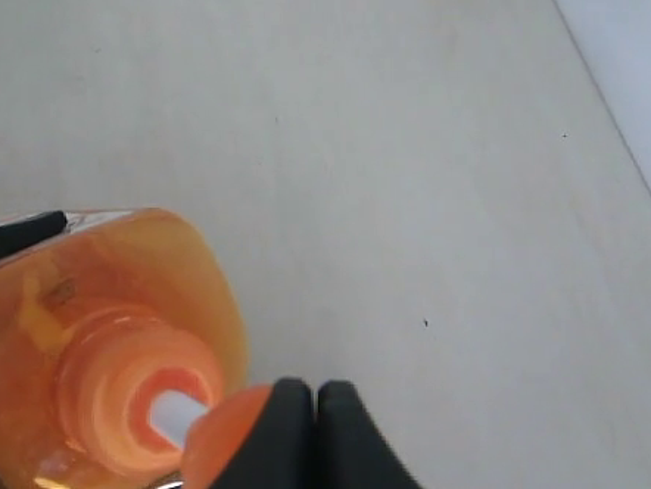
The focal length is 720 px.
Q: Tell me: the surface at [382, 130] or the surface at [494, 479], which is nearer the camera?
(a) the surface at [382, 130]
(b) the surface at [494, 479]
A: b
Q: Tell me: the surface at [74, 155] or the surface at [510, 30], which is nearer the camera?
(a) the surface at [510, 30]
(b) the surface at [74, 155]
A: b
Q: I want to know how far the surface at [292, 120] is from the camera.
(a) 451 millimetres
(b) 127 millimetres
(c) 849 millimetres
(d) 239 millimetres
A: a
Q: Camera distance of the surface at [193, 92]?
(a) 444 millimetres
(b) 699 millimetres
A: a
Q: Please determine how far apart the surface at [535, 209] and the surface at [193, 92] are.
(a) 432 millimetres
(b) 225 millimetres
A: b
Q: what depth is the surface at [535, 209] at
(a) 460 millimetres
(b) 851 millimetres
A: a
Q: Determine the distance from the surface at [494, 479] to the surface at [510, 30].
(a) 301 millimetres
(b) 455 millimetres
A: a
